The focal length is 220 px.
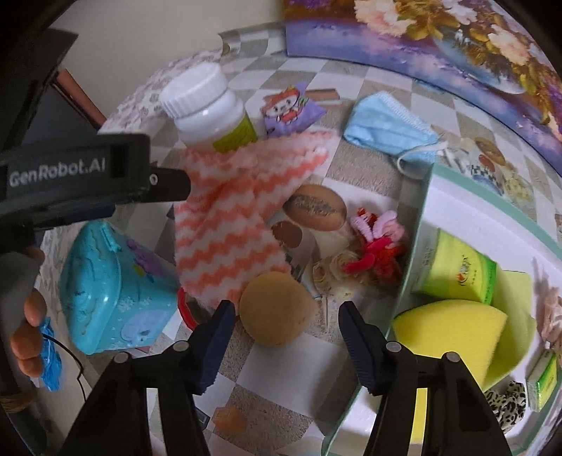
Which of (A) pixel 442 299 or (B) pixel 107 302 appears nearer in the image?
(B) pixel 107 302

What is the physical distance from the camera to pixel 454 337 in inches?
3.07

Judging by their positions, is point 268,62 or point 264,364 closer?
point 264,364

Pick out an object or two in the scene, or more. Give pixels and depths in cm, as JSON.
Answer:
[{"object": "green-rimmed box", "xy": [451, 206], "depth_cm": 14.2}, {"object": "blue face mask", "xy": [386, 130], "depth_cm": 15.4}, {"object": "yellow sponge", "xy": [453, 326], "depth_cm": 8.0}, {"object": "round tan sponge", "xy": [278, 309], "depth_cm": 12.8}]

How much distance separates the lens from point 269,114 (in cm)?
16.7

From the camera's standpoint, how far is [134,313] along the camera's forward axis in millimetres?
111

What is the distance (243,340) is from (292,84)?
300mm

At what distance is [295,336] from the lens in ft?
0.426

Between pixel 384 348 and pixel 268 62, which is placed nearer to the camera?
pixel 384 348

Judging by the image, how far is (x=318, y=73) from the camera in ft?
0.745

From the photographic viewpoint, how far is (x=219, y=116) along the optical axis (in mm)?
126

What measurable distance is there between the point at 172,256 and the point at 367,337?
174 millimetres

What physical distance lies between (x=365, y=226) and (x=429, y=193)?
0.076m

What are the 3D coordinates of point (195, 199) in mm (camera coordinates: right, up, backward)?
(-65, 34, -144)

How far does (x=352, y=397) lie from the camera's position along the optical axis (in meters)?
0.120

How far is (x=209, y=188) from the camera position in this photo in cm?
13.8

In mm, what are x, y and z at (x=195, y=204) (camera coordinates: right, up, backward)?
(-65, 31, -146)

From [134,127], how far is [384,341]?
0.465m
